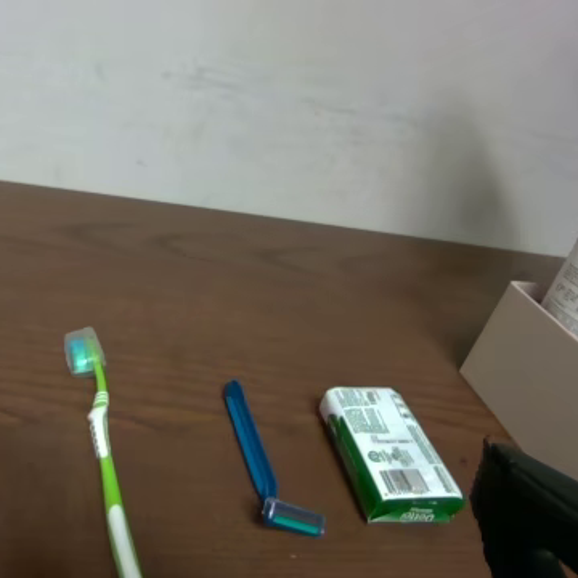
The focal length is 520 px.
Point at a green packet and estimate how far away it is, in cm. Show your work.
Pixel: (398, 476)
Endpoints: (355, 389), (421, 520)
Size in the image = √((421 - 355)² + (520 - 389)²) = 147 px
Real size ≈ 8.5 cm
Distance from the camera = focal length × real size / size in the image = 520 × 8.5 / 147 = 30.1 cm
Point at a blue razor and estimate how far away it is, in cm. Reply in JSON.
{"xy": [284, 516], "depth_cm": 27.4}
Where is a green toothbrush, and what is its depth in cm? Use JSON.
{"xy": [85, 358], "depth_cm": 34.5}
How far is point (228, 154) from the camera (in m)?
0.589
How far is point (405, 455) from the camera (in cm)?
30.6
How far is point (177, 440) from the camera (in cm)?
31.6
